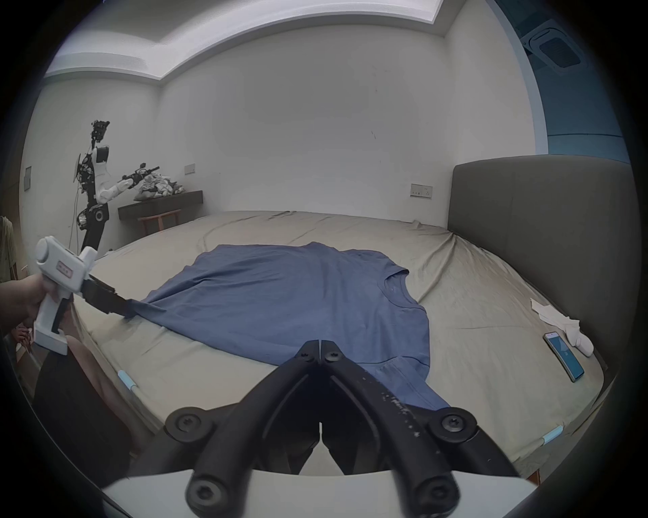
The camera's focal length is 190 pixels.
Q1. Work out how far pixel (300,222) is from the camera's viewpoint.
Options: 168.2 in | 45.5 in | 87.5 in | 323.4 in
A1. 45.5 in

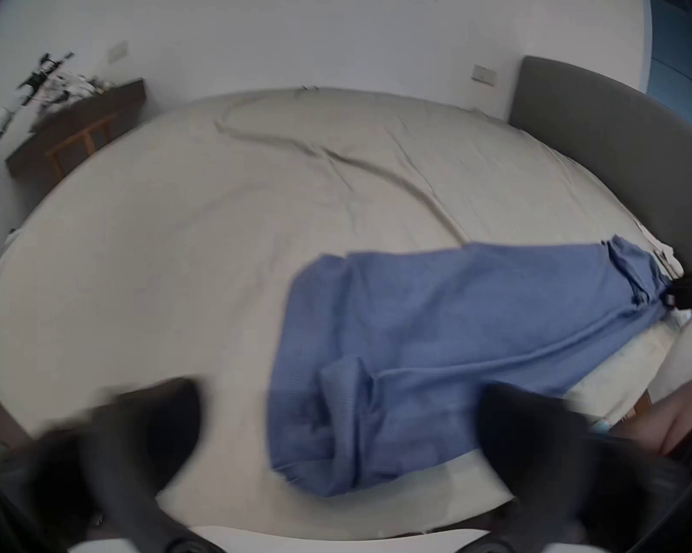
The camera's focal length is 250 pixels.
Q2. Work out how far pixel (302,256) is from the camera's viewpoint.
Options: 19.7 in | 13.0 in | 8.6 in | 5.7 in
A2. 8.6 in

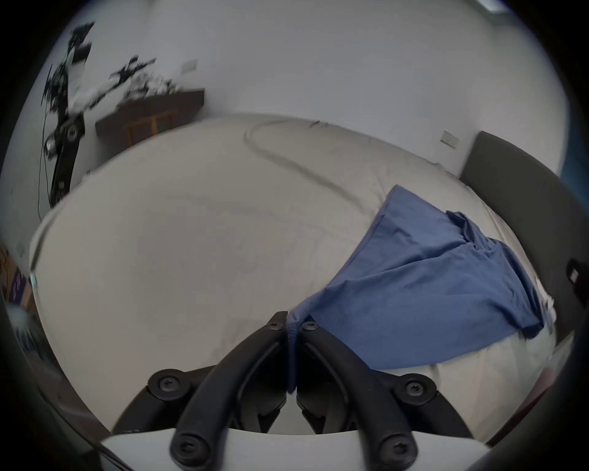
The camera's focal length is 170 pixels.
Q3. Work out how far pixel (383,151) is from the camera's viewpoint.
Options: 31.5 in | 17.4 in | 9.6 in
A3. 31.5 in

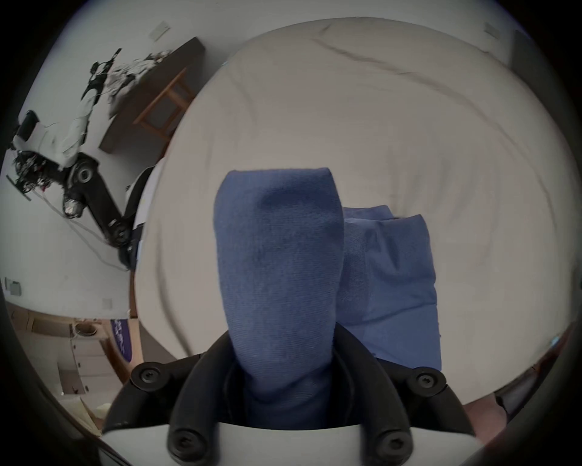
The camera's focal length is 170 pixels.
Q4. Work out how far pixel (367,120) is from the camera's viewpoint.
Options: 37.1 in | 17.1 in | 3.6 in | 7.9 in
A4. 7.9 in

